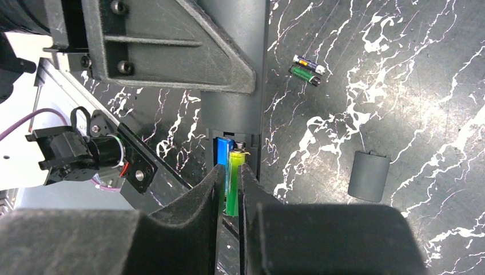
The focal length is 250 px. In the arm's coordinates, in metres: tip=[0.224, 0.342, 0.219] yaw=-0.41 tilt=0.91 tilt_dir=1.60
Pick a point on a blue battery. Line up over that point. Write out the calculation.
Blue battery: at (225, 142)
Going straight down, the gripper lands at: (230, 169)
Gap right in the image ≈ -0.005 m
Gap up in the image ≈ 0.015 m
Image right, in the arm's axes = (cos(yaw), sin(yaw)) = (cos(-0.41), sin(-0.41)) = (0.917, -0.399)
Image up, in the arm's axes = (-sin(yaw), cos(yaw)) = (0.399, 0.917)
Move = gap right · image right + gap up · image up = -0.005 · (0.917, -0.399) + 0.015 · (0.399, 0.917) = (0.001, 0.016) m
Target = tip + move = (0.224, 0.342) + (0.001, 0.016) = (0.225, 0.358) m
Length of the move = √(0.001² + 0.016²) = 0.016 m
Lined up already (within 0.02 m)? 0.016 < 0.02, so yes
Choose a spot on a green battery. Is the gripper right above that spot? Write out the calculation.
Green battery: at (295, 70)
Going straight down, the gripper lands at: (230, 169)
Gap right in the image ≈ -0.015 m, ignoring height (the point only appears right of the landing spot because of the viewpoint)
Gap up in the image ≈ 0.094 m
Image right, in the arm's axes = (cos(yaw), sin(yaw)) = (cos(-0.41), sin(-0.41)) = (0.917, -0.399)
Image up, in the arm's axes = (-sin(yaw), cos(yaw)) = (0.399, 0.917)
Move = gap right · image right + gap up · image up = -0.015 · (0.917, -0.399) + 0.094 · (0.399, 0.917) = (0.024, 0.092) m
Target = tip + move = (0.224, 0.342) + (0.024, 0.092) = (0.248, 0.434) m
Length of the move = √(0.024² + 0.092²) = 0.095 m
Lined up (within 0.02 m)? 0.095 ≥ 0.02, so no
